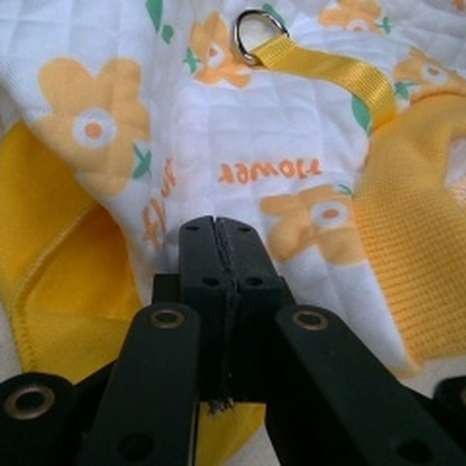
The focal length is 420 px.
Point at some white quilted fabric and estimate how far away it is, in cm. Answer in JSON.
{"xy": [195, 136], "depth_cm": 11.0}
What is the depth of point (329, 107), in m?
0.117
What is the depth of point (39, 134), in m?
0.082
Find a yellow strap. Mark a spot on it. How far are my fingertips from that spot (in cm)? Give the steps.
Where the fingertips would meet: pixel (214, 261), depth ≈ 11.4 cm
Yellow strap: pixel (282, 57), depth ≈ 13.7 cm
Forward = object depth - fingertip depth = 13.7 - 11.4 = 2.3 cm
Right of the fingertips ≈ 2.4 cm
Down from the fingertips ≈ -6.5 cm
Total distance = √(forward² + right² + down²) = √(2.3² + 2.4² + (-6.5)²) = 7.3 cm
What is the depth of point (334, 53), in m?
0.138
